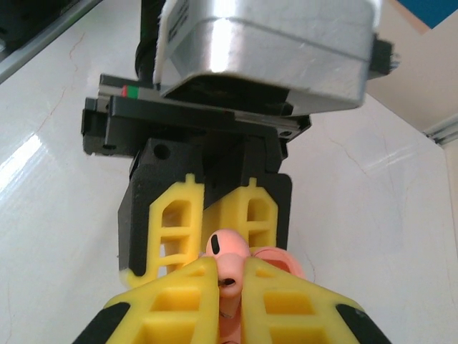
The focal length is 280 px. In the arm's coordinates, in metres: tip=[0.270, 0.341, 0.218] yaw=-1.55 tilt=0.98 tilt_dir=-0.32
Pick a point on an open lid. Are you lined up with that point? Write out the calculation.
Open lid: at (280, 260)
Where the gripper would land if lowered vertically: (132, 290)
Gap right in the picture ≈ 0.016 m
Gap up in the picture ≈ 0.004 m
Picture right, in the arm's axes = (cos(yaw), sin(yaw)) = (cos(-1.55), sin(-1.55)) = (0.021, -1.000)
Picture up, in the arm's axes = (-sin(yaw), cos(yaw)) = (1.000, 0.021)
Move = gap right * picture right + gap up * picture up = 0.016 * (0.021, -1.000) + 0.004 * (1.000, 0.021) = (0.004, -0.016) m
Goal = tip + move = (0.270, 0.341) + (0.004, -0.016) = (0.274, 0.325) m
Distance to move = sqrt(0.004^2 + (-0.016)^2) = 0.016 m
Lined up (within 0.02 m)? 0.016 < 0.02, so yes
